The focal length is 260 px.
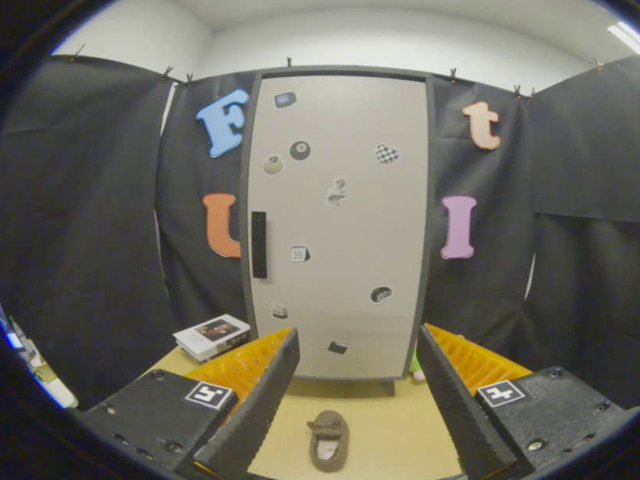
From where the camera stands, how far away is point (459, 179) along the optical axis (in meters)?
1.058

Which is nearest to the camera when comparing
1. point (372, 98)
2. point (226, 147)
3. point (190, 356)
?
point (372, 98)

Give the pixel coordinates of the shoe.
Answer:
(329,439)

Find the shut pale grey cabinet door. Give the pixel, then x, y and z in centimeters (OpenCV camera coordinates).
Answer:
[336, 221], at (3.1, -4.0, 48.2)

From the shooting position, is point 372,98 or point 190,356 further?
point 190,356

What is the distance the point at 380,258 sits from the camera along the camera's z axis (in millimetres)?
488

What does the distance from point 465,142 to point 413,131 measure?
2.684 ft

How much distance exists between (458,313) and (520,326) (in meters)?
0.384

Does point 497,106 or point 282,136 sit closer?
point 282,136

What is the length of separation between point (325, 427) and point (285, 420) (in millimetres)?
106

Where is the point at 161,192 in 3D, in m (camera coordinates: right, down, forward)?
(-0.861, -0.285, 1.179)

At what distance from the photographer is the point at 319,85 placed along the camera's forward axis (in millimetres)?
439

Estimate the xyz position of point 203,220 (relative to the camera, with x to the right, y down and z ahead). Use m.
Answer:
(-0.573, -0.110, 1.169)

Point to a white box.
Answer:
[212,336]

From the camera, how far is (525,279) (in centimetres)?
99.0

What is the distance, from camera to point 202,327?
800 millimetres

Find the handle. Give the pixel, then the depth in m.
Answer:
[259,245], 0.488 m

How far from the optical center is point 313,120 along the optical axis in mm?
453

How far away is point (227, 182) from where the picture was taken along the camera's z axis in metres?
1.124

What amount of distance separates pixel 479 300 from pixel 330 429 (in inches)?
41.79

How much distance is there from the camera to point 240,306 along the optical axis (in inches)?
47.12
